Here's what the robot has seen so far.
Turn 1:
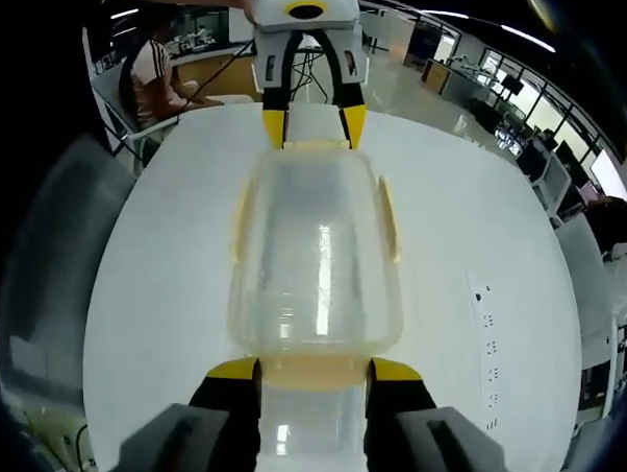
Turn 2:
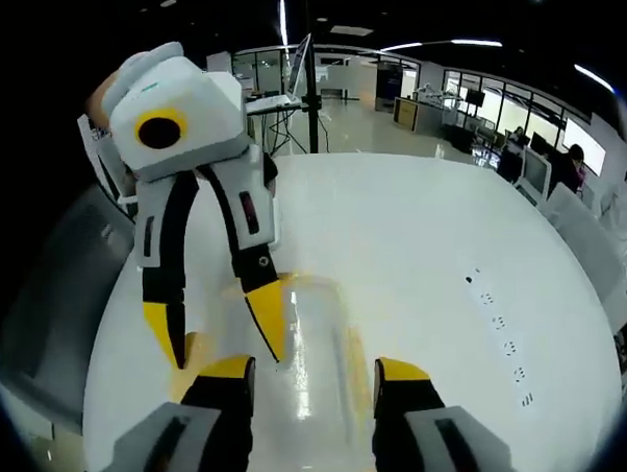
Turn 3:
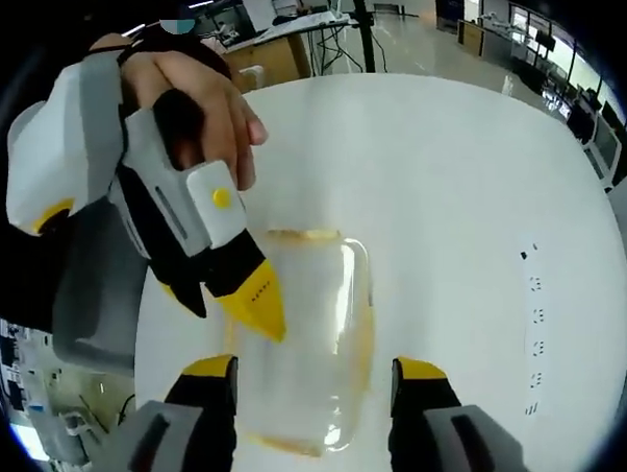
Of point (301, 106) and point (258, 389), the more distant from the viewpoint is point (301, 106).
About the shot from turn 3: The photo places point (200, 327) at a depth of 9 in.
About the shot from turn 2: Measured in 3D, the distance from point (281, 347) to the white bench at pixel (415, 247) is 11 in.
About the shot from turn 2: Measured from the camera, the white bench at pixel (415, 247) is 13 in away.
